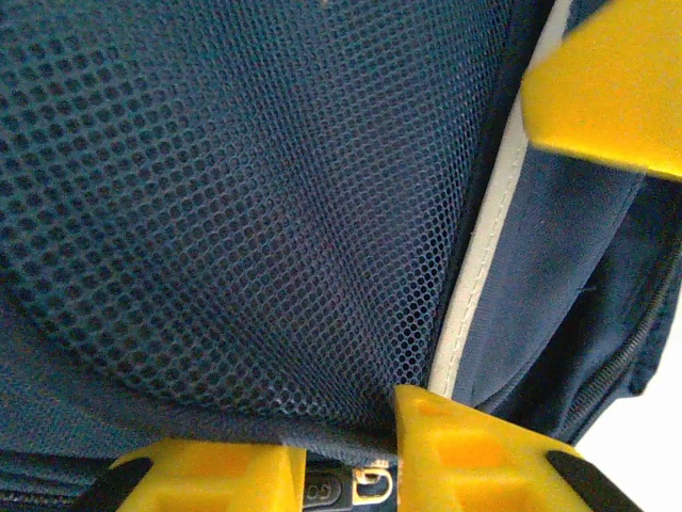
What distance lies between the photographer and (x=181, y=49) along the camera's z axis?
68 mm

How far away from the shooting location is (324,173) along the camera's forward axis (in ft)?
0.279

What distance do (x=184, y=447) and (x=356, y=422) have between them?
0.032 meters

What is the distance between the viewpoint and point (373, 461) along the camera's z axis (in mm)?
83

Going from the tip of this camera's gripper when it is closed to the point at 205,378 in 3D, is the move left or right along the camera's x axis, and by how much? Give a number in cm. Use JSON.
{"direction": "left", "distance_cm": 2.3}

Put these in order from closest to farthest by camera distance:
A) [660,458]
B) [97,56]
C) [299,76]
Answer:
[97,56], [299,76], [660,458]

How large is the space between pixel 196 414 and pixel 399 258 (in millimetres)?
50

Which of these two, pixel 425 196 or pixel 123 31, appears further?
pixel 425 196

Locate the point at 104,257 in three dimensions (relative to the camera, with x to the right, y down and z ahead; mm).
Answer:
(-35, 0, 61)

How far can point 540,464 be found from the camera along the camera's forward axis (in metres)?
0.061

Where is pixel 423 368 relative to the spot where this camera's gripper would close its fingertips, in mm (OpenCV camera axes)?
(17, -9, 2)

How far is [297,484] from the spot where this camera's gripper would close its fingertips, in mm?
22

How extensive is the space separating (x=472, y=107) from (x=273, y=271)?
0.063 meters

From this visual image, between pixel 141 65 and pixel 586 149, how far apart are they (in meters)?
0.078

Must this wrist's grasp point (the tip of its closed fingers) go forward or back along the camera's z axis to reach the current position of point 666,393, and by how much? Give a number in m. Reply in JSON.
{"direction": "forward", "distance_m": 0.179}

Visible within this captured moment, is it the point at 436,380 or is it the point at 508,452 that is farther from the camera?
the point at 436,380

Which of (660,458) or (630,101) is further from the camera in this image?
(660,458)

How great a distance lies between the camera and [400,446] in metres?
0.076

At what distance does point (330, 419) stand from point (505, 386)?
7.2 cm

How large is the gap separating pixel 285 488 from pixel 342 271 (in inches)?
1.55

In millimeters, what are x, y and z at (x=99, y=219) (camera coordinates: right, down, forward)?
(-36, -5, 62)

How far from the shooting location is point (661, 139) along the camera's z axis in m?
0.064

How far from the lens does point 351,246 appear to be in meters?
0.087

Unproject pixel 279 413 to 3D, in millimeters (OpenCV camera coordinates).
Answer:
(-11, 29, 77)

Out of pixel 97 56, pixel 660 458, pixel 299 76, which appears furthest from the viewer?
pixel 660 458

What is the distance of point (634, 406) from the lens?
257 millimetres

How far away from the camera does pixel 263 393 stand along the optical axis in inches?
2.83
